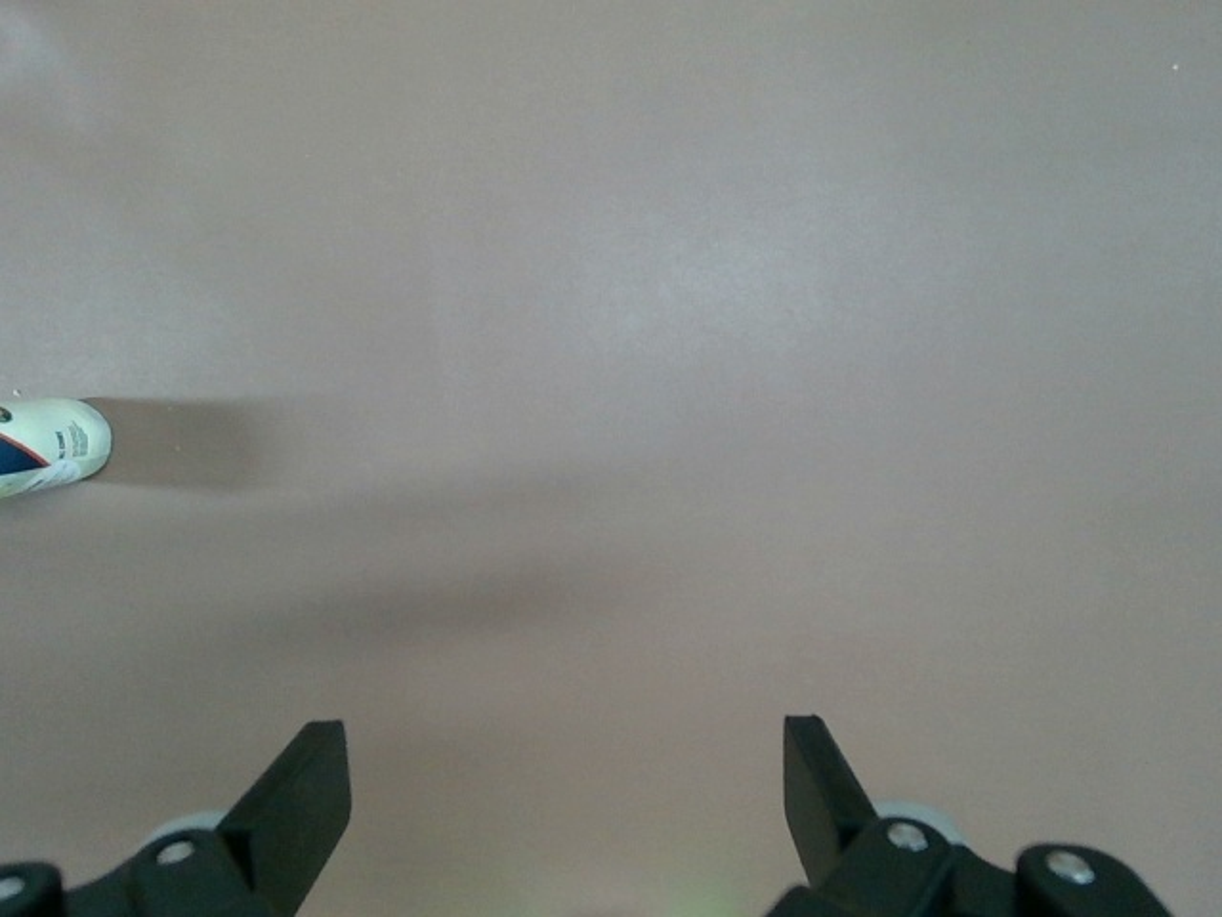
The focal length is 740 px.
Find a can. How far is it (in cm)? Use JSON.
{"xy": [52, 438], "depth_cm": 56.7}
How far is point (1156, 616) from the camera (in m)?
0.684
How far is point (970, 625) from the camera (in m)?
0.683
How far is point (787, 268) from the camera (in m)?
0.641
